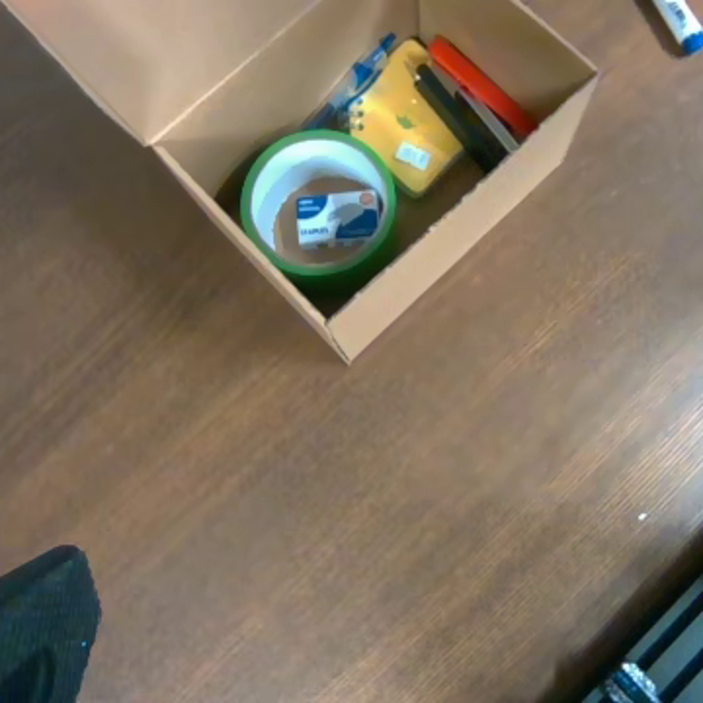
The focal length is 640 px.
1. During a left-to-right gripper sweep in the camera's view, is the marker at (690, 40) reached after or before the gripper's present spot?
After
2. After turning the picture upside down, would the tape roll at (317, 155) end up nearer the bottom edge than the marker at (690, 40)?
No
3. After turning the printed photo 360 degrees, which side of the tape roll at (317, 155) is the marker at (690, 40) on, left or right?
Right
